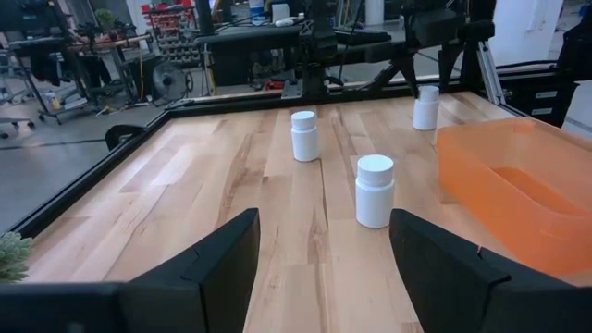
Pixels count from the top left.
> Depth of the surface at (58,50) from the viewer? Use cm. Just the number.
282.2
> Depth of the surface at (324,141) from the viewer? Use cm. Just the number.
49.9
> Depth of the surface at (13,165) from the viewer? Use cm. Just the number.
222.6
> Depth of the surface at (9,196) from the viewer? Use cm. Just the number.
182.8
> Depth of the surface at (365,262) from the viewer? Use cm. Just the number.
28.5
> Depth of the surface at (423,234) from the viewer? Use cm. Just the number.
8.3
